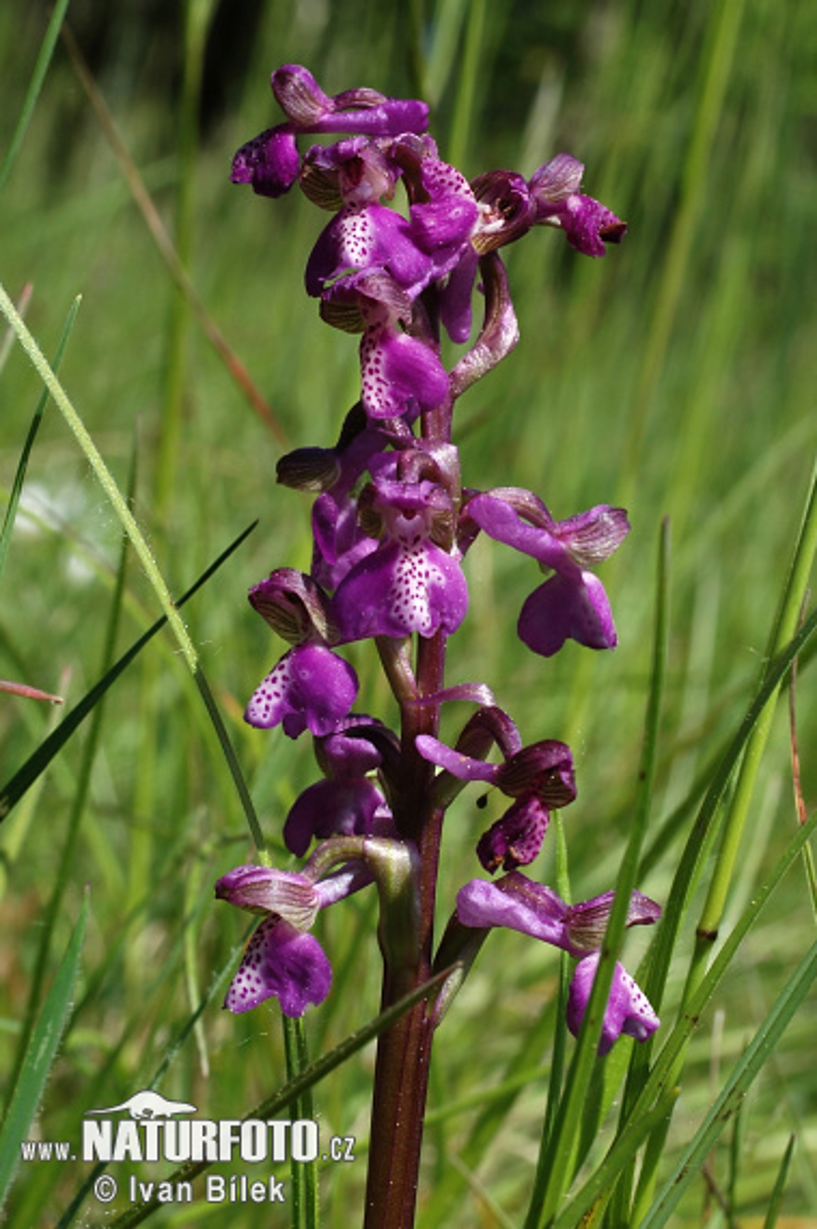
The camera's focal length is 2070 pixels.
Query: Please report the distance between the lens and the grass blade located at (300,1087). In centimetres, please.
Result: 14.9 centimetres.
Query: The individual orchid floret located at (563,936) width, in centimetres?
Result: 1.2 centimetres.
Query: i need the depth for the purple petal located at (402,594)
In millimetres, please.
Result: 171 millimetres.
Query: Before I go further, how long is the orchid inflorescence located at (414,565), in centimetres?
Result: 7.9 centimetres.
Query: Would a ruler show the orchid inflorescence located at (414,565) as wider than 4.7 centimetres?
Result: No.
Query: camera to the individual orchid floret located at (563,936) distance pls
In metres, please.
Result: 0.176 metres.
